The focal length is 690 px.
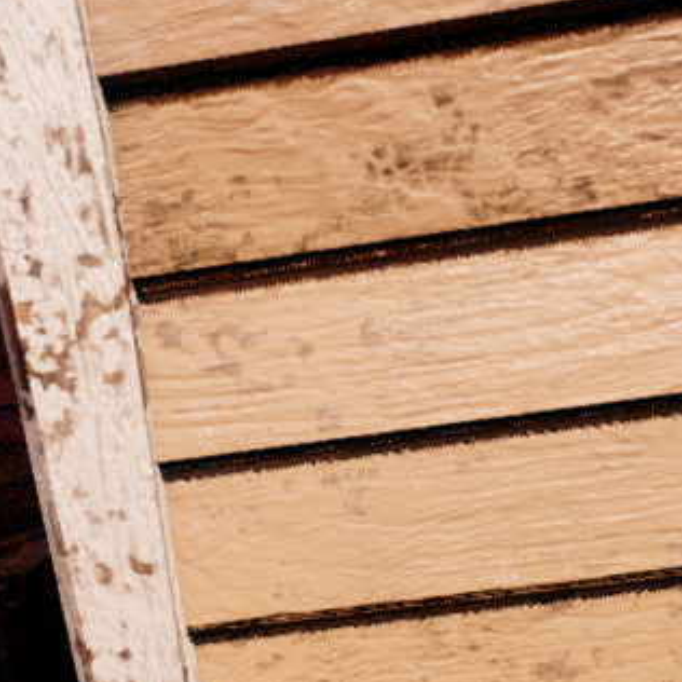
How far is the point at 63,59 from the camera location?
793 millimetres

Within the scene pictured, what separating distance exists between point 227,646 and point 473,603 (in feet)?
1.04

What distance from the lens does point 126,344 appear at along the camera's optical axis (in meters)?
0.79

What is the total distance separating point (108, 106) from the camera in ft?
2.72

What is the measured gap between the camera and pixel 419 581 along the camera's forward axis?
0.81m

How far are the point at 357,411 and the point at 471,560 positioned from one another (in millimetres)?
229

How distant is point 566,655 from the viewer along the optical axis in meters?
0.81

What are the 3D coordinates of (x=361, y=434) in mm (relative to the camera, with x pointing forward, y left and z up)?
(804, -24, -115)

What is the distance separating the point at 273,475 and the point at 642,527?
45 centimetres

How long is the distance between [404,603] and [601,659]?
26 cm

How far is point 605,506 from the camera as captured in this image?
807 mm

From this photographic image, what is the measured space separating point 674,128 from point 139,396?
662mm

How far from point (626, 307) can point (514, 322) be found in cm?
13

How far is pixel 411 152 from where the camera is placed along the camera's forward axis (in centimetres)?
81

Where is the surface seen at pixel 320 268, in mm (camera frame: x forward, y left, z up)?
(824, 24, 76)

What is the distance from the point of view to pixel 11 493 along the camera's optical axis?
3.78 metres

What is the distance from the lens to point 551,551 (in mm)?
803

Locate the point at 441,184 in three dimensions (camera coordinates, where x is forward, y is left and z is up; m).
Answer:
(0.81, -0.11, 0.16)
